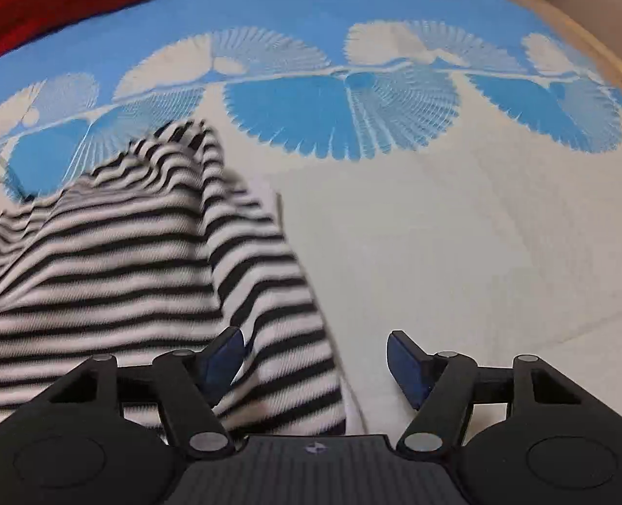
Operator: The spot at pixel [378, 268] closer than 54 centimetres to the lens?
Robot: Yes
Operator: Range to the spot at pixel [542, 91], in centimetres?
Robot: 38.7 centimetres
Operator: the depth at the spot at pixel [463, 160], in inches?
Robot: 12.1 inches
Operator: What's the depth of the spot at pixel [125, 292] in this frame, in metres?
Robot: 0.181 metres
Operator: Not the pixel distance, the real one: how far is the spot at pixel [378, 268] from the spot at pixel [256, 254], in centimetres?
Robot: 9.3 centimetres
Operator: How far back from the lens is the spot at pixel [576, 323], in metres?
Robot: 0.218 metres
